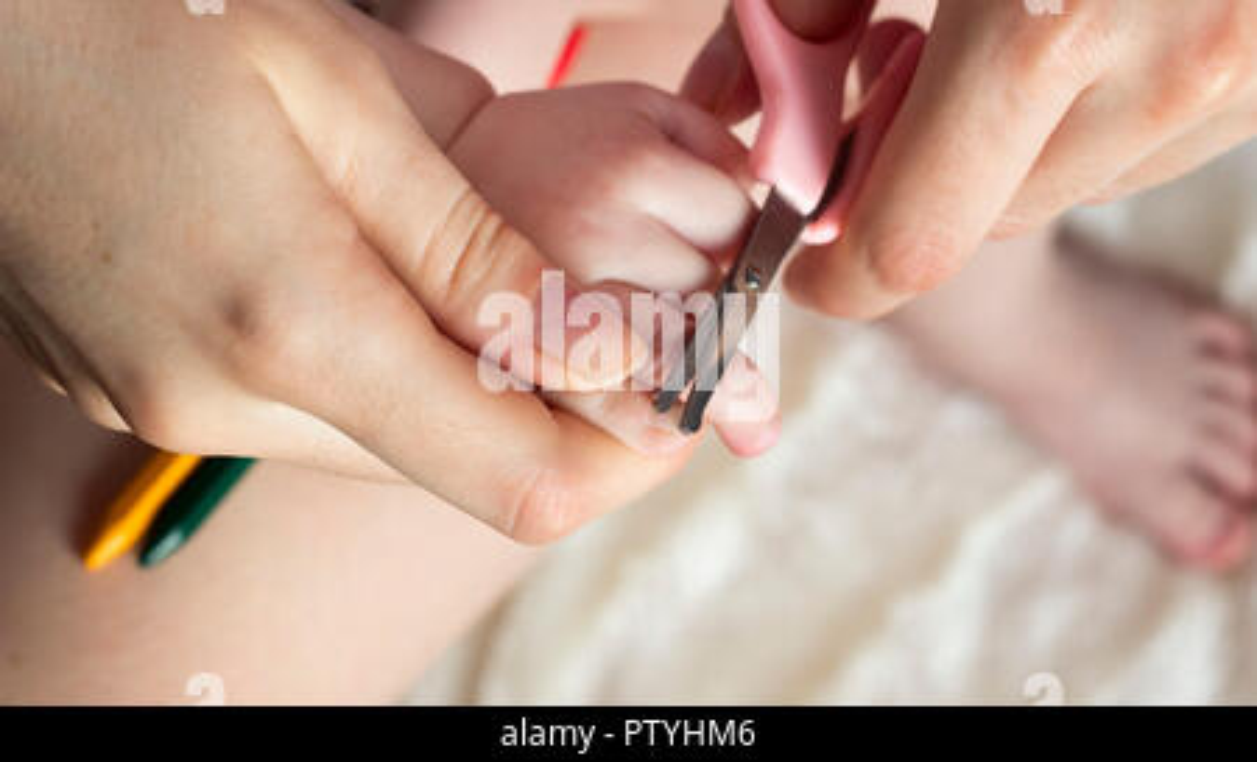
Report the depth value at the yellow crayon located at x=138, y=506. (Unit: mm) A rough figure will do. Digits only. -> 371
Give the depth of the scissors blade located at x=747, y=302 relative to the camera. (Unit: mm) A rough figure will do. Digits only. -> 319
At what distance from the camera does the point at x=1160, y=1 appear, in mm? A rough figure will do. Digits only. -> 313
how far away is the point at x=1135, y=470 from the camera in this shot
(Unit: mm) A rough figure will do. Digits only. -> 499
